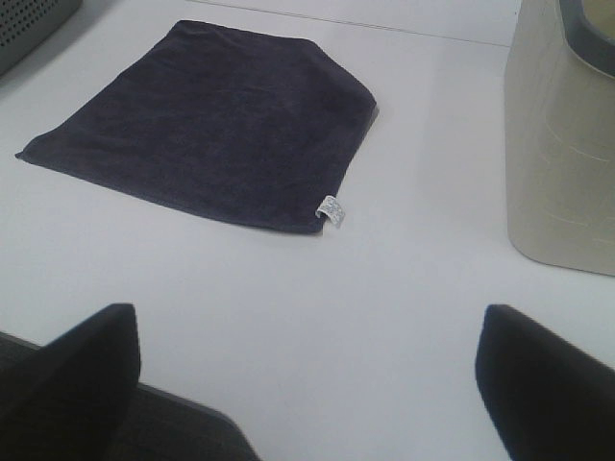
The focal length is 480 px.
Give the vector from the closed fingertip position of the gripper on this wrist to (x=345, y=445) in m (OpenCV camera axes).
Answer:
(0.025, 0.123, 0.202)

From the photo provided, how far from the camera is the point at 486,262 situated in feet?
1.362

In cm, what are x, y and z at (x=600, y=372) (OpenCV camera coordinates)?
(5.2, 2.8, 8.7)

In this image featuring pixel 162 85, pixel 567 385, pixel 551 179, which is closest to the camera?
pixel 567 385

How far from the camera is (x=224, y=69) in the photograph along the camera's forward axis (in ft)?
2.007

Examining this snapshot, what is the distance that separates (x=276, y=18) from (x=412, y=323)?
1.626 feet

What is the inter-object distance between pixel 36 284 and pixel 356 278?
26.9cm

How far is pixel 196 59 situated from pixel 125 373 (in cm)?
57.2

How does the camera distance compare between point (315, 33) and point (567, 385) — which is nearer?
point (567, 385)

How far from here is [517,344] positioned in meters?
0.102

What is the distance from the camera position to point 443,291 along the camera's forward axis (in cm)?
39.8

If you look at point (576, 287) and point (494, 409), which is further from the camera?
point (576, 287)

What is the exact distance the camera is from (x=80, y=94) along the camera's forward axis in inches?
22.77

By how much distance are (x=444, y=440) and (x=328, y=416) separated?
0.258 ft

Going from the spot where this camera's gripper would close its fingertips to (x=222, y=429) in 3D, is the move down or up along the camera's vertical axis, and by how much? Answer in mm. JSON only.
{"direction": "down", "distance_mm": 116}

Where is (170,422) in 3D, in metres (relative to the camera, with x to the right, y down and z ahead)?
(-0.094, 0.143, 0.333)

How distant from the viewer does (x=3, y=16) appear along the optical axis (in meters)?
0.570

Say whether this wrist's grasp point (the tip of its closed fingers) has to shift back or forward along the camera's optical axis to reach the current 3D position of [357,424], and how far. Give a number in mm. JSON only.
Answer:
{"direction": "forward", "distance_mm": 210}

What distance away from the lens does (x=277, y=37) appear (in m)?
0.656

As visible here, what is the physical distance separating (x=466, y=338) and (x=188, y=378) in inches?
8.31

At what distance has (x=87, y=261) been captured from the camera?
423mm

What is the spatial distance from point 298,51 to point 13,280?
0.420 meters

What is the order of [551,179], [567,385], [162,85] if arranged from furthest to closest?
[162,85], [551,179], [567,385]

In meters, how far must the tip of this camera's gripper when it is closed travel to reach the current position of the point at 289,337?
0.261

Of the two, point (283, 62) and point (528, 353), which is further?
point (283, 62)

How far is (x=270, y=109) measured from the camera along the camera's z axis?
0.557 m

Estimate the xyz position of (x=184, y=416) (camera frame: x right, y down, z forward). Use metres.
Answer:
(-0.086, 0.140, 0.335)
